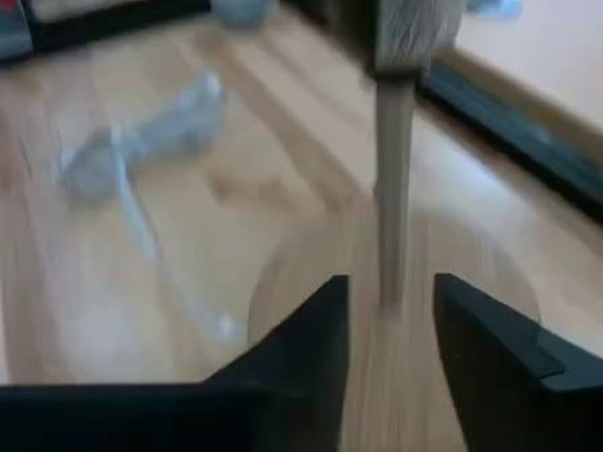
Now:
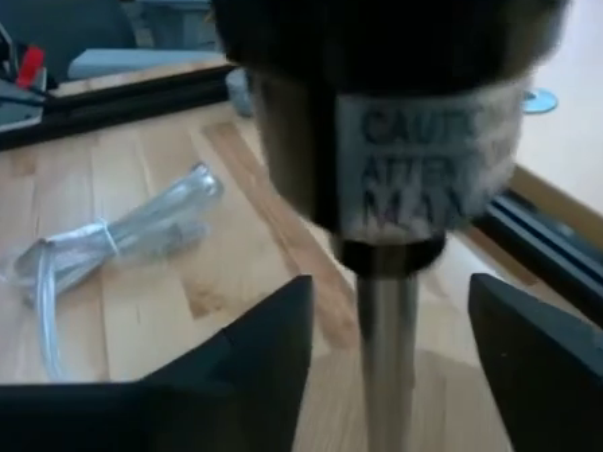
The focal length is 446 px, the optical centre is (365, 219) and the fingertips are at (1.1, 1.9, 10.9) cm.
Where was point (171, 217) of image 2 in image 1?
[185, 123]
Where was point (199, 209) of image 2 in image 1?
[209, 115]
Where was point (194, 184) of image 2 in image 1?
[203, 95]
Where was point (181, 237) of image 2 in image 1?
[195, 139]
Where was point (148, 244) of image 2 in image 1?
[167, 146]
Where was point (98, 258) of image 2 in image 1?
[129, 162]
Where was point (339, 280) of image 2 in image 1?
[333, 159]
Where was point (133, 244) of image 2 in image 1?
[154, 147]
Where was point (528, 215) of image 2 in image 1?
[497, 108]
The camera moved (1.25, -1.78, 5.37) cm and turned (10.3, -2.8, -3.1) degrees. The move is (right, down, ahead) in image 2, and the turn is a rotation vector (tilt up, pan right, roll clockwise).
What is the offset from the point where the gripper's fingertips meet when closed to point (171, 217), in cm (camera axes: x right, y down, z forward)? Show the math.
Match in image 1: (185, 123)
Lens distortion: small
Without the rotation = (185, 123) rotated by (-10.3, 2.8, 3.1) degrees = (217, 197)
Parallax in x = 217 - 171 = 46 px
Pixels from centre = 217 - 365 = -148 px
Depth = (focal length · move right - pixels from centre · move ahead) / parallax = (446 · 1.25 - (-148) · 5.37) / 46 = (557.5 - (-794.76)) / 46 = 1352.26 / 46 = 29.4 cm
Right of the camera = (x - centre x) · depth / focal length = (171 - 365) · 29.4 / 446 = -12.8 cm
Down from the camera = (y - centre y) · depth / focal length = (217 - 219) · 29.4 / 446 = -0.1 cm
From the fingertips = (right, down, depth) - fingertips = (-12.8, -0.1, 29.4) - (1.1, 1.9, 10.9) = (-13.9, -2.0, 18.5) cm
Between the fingers? no
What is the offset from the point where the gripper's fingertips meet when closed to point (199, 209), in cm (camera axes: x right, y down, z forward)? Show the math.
Match in image 1: (209, 115)
Lens distortion: small
Without the rotation = (209, 115) rotated by (-10.3, 2.8, 3.1) degrees = (240, 191)
Parallax in x = 240 - 199 = 41 px
Pixels from centre = 240 - 365 = -125 px
Depth = (focal length · move right - pixels from centre · move ahead) / parallax = (446 · 1.25 - (-125) · 5.37) / 41 = (557.5 - (-671.25)) / 41 = 1228.75 / 41 = 30.0 cm
Right of the camera = (x - centre x) · depth / focal length = (199 - 365) · 30.0 / 446 = -11.2 cm
Down from the camera = (y - centre y) · depth / focal length = (209 - 219) · 30.0 / 446 = -0.7 cm
From the fingertips = (right, down, depth) - fingertips = (-11.2, -0.7, 30.0) - (1.1, 1.9, 10.9) = (-12.3, -2.6, 19.1) cm
Between the fingers? no
